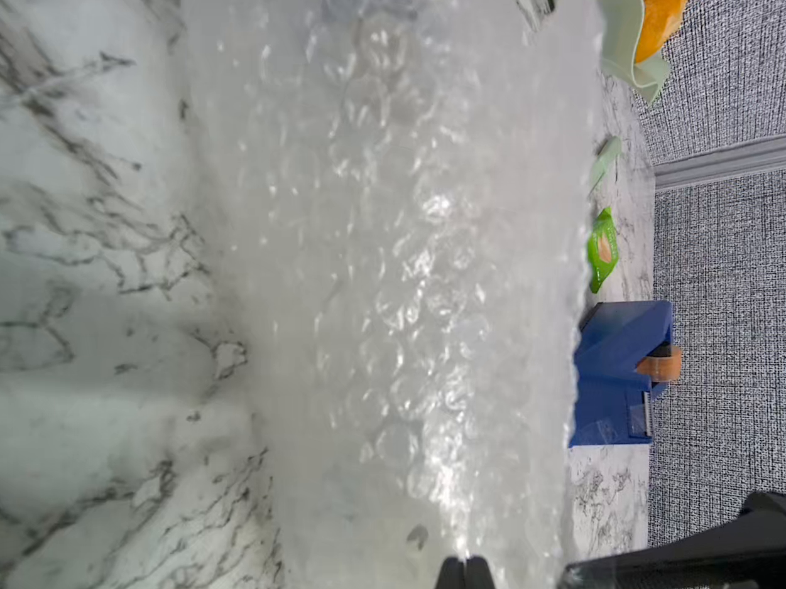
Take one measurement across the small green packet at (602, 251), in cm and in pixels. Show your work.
Physical size ~ 6.1 cm
Edges: (600, 212), (604, 279)
Apparent size = sqrt((604 - 600)**2 + (279 - 212)**2) = 67 px
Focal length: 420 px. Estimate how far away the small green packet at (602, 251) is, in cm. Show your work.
Depth = focal length * physical size / apparent size = 420 * 6.1 / 67 = 38.2 cm
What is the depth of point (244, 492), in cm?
11.3
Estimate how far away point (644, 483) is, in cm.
62.5
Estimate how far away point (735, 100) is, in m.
0.628
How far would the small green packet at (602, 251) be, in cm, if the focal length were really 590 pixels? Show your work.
Depth = focal length * physical size / apparent size = 590 * 6.1 / 67 = 53.7 cm
